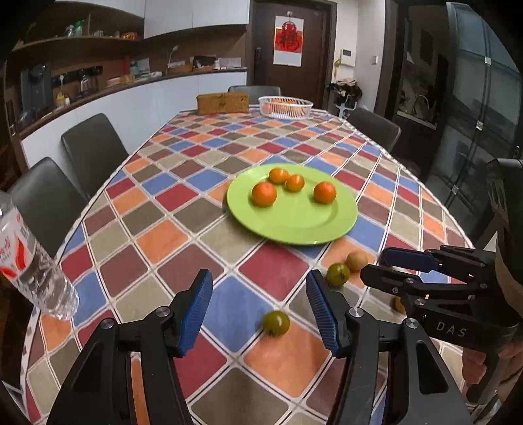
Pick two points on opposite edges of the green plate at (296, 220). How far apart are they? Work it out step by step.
Physical span ≈ 21.4 cm
Opposite edges: (226, 195), (357, 213)
Apparent span = sqrt((357 - 226)^2 + (213 - 195)^2) = 132 px
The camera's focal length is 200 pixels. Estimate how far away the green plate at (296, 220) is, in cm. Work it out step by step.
Distance from the camera = focal length * physical span / apparent span = 200 * 21.4 / 132 = 32.4 cm
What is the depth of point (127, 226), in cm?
28.7
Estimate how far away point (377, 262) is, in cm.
25.0
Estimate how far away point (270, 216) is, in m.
0.306
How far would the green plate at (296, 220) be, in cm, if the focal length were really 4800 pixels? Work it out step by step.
Distance from the camera = focal length * physical span / apparent span = 4800 * 21.4 / 132 = 778.2 cm
